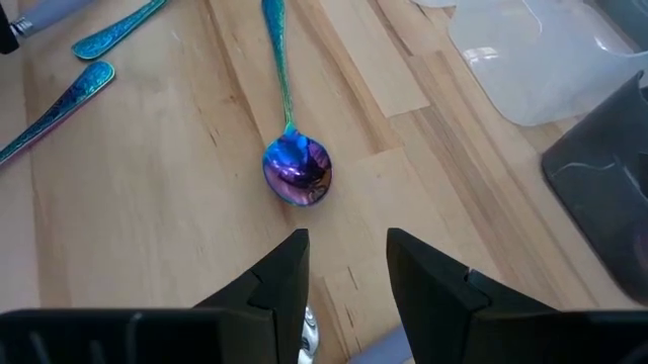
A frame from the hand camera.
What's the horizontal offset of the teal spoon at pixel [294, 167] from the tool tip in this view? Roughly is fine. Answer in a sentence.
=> The lateral move that lines the hand up with the teal spoon at pixel [294, 167] is 0.03 m to the left.
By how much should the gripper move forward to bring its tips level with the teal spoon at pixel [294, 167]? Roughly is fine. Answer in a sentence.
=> In the pointing direction, the distance still to close between the jaws and the teal spoon at pixel [294, 167] is 0.09 m.
